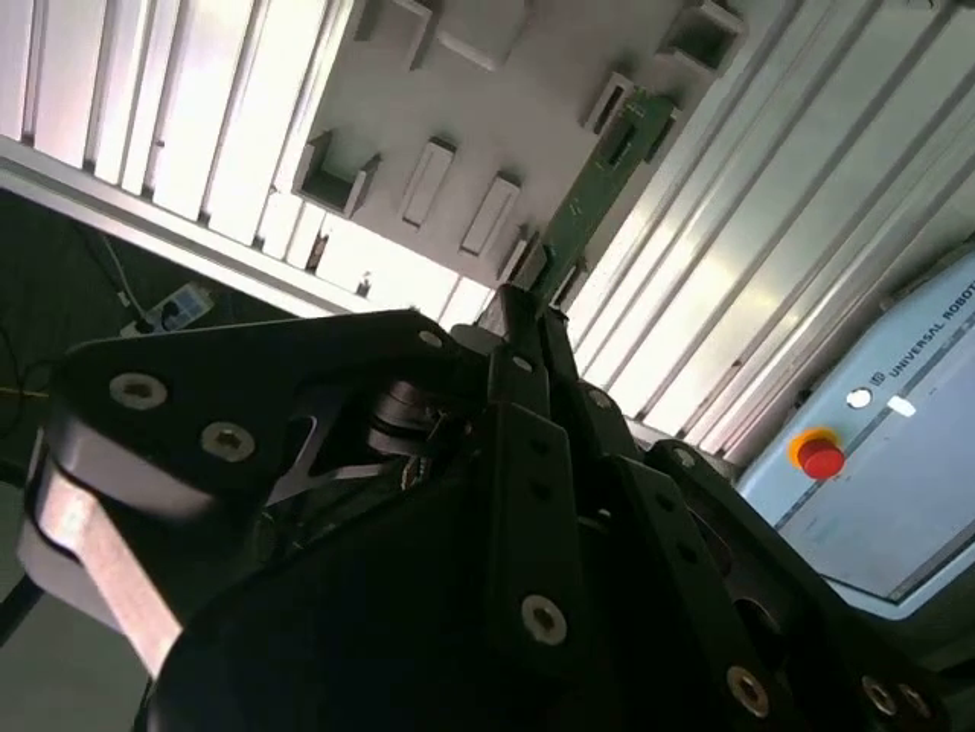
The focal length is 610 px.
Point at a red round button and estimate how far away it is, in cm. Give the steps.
Position in the image: (820, 458)
Opposite edges: (812, 440), (830, 476)
Size in the image = √((830 − 812)² + (476 − 440)²) = 40 px
Physical size ≈ 3.0 cm
Distance from the camera = focal length × physical size / size in the image = 610 × 3.0 / 40 = 45.8 cm
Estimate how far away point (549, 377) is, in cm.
13.4
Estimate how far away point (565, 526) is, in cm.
7.9
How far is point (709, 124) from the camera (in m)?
0.376
